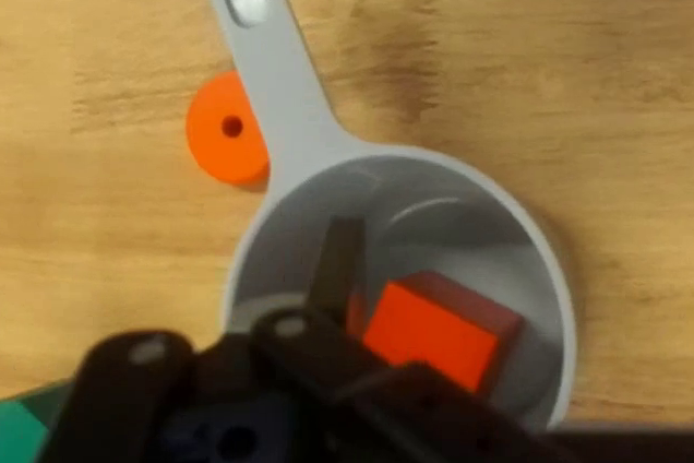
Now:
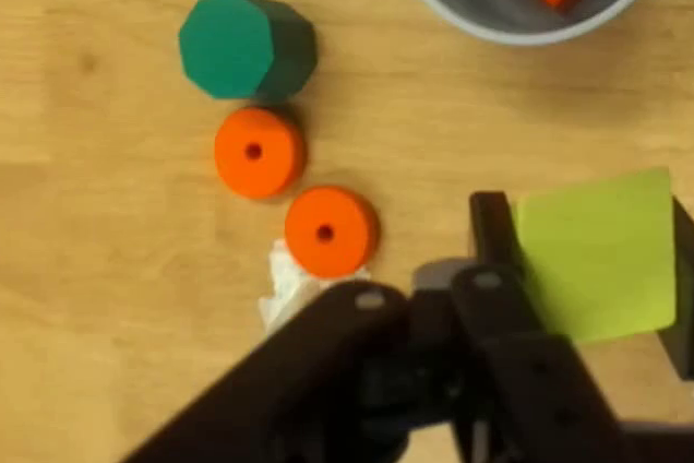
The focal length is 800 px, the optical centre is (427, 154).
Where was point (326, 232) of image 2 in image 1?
out of view
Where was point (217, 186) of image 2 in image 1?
out of view
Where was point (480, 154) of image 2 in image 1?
out of view
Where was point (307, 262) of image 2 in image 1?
out of view
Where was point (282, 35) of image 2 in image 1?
hidden
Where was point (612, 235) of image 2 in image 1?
out of view
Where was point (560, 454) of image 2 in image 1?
on the gripper
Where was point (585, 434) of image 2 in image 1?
on the gripper
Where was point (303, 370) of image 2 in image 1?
on the gripper
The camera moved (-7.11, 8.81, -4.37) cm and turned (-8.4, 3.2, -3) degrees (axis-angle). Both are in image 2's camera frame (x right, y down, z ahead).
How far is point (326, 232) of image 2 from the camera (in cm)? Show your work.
In image 1: out of view, so can't triangulate
Depth ≈ 31.6 cm
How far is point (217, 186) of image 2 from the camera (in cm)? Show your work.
In image 1: out of view, so can't triangulate
Depth ≈ 33.3 cm
